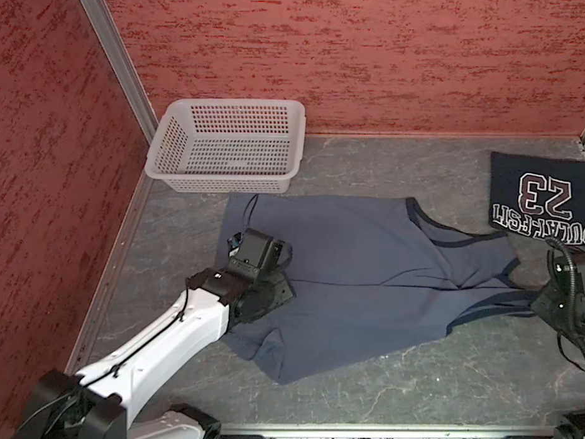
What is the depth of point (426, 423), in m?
0.793
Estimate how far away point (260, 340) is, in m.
0.857
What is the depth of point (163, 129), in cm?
110.9
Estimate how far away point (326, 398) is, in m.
0.820
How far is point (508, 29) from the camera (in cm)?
102.3
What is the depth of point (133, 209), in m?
1.146
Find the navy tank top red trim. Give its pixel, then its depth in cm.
(560, 200), 108.3 cm
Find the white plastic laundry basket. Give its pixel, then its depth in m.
(240, 147), 1.205 m
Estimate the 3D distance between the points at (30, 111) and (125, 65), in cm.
32.3
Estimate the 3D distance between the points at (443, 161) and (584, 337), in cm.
66.6
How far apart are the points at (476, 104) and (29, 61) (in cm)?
97.0
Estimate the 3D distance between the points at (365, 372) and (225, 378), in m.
0.258
